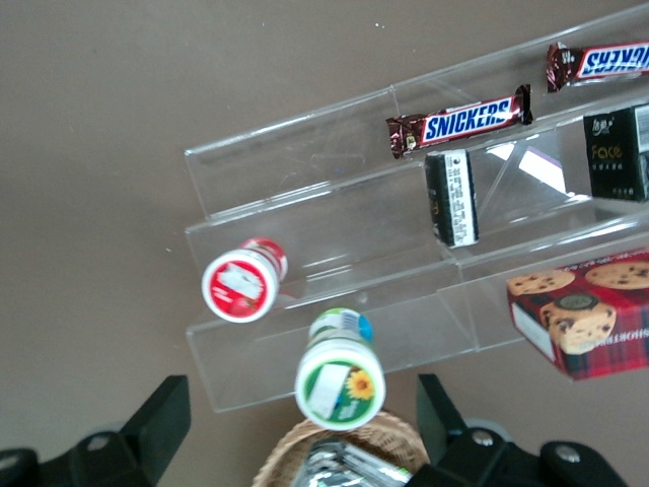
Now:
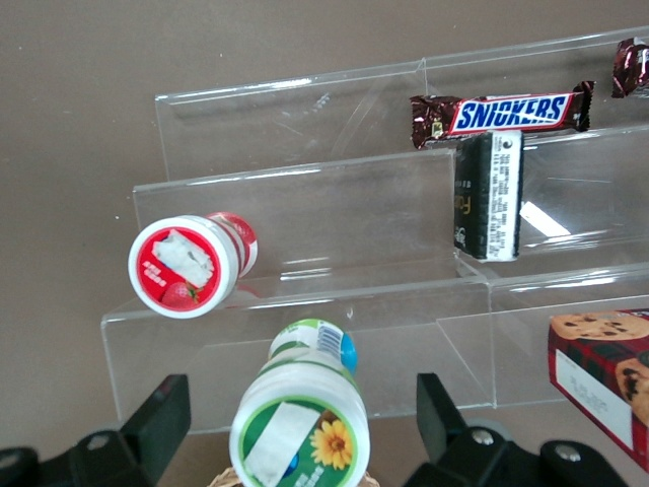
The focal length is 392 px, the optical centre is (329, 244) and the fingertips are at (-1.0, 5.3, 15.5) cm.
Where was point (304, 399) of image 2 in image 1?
[338, 360]
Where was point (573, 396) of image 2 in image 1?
[524, 333]
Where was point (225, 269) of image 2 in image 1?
[270, 283]
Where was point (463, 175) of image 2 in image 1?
[430, 185]
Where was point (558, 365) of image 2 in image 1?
[514, 314]
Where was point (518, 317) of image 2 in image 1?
[490, 281]
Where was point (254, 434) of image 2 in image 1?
[310, 386]
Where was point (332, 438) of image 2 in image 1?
[358, 382]
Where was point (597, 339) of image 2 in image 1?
[533, 293]
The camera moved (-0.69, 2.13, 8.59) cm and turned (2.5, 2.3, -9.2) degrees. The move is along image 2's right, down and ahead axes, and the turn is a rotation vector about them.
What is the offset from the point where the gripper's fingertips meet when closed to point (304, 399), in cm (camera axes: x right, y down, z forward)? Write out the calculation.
Same point in image 1: (338, 360)
Lens distortion: small
Corrected for the turn = (338, 360) rotated by (-2.5, -2.3, 9.2) degrees = (302, 378)
Shift in y = 378 − 399 = -21 px
Pixels from centre = 378 − 244 = 134 px
Depth = (focal length × move down − pixels from centre × move ahead) / shift = (392 × 2.13 − 134 × 8.59) / (-21) = (834.96 − 1151.06) / (-21) = -316.1 / (-21) = 15.1 cm
Right of the camera = (x − centre x) × depth / focal length = (304 − 329) × 15.1 / 392 = -1.0 cm
Down from the camera = (y − centre y) × depth / focal length = (399 − 244) × 15.1 / 392 = 6.0 cm
From the fingertips = (right, down, depth) − fingertips = (-1.0, 6.0, 15.1) − (-1.0, 5.3, 15.5) = (0.0, 0.7, -0.4) cm
Between the fingers? yes
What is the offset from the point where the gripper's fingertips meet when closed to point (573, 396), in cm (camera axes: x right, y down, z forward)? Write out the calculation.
Same point in image 1: (524, 333)
Lens distortion: small
Corrected for the turn = (524, 333) rotated by (-2.5, -2.3, 9.2) degrees = (489, 378)
Shift in x = 489 − 573 = -84 px
Pixels from centre = 489 − 329 = 160 px
Depth = (focal length × move right − pixels from centre × move ahead) / shift = (392 × (-0.69) − 160 × 8.59) / (-84) = (-270.48 − 1374.4) / (-84) = -1644.88 / (-84) = 19.6 cm
Right of the camera ≈ 12.4 cm
Down from the camera ≈ 7.7 cm
From the fingertips = (right, down, depth) − fingertips = (12.4, 7.7, 19.6) − (-1.0, 5.3, 15.5) = (13.4, 2.4, 4.1) cm
Between the fingers? no
